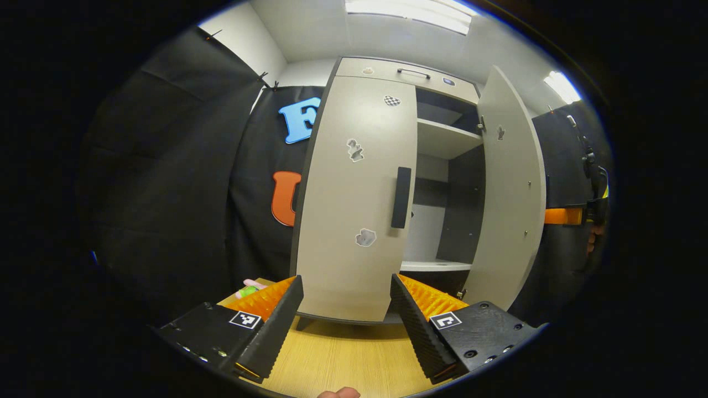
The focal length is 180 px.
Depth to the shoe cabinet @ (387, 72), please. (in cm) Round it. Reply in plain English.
Along the camera's viewing axis, the shoe cabinet @ (387, 72) is 41cm out.
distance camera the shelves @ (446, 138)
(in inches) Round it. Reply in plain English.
From the lens, the shelves @ (446, 138) is about 19in away.
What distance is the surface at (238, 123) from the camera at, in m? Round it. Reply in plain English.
The depth of the surface at (238, 123) is 0.70m.
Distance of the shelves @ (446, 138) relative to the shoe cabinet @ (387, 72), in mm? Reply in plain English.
The shoe cabinet @ (387, 72) and the shelves @ (446, 138) are 309mm apart.
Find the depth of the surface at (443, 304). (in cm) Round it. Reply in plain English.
Along the camera's viewing axis, the surface at (443, 304) is 8cm out.
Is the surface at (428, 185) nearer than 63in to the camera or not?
Yes
